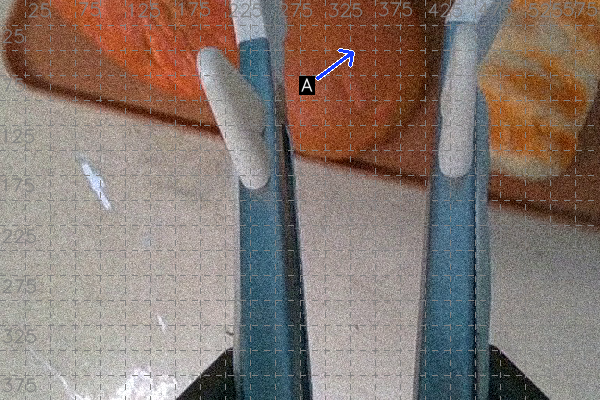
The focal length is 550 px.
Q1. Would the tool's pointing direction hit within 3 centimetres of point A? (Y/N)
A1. Y

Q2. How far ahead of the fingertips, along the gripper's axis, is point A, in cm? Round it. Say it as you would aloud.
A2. Seventeen centimetres

